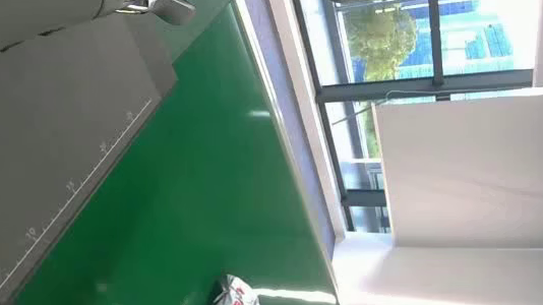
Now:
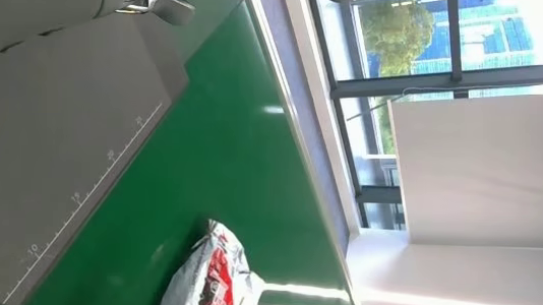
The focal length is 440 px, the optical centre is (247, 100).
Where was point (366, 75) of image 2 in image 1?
[351, 80]
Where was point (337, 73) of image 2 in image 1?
[322, 78]
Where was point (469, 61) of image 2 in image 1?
[451, 66]
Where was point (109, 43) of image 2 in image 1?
[101, 42]
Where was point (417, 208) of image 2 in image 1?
[402, 211]
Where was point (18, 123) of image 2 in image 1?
[16, 116]
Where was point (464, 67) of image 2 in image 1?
[446, 72]
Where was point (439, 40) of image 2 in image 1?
[422, 46]
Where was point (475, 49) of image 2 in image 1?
[457, 55]
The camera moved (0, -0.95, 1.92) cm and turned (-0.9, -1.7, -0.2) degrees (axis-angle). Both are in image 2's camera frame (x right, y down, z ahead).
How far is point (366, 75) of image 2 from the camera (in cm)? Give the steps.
In image 1: (351, 80)
Lens distortion: small
With the camera's turn undone = (351, 80) rotated by (0.9, 1.7, 0.2) degrees = (365, 73)
Disparity in y = 73 − 75 = -2 px, too small to triangulate
Estimated depth ≈ 301.5 cm
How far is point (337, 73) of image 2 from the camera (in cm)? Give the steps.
In image 1: (322, 78)
Lens distortion: small
With the camera's turn undone = (322, 78) rotated by (0.9, 1.7, 0.2) degrees = (336, 71)
Disparity in y = 71 − 73 = -2 px, too small to triangulate
Estimated depth ≈ 310.0 cm
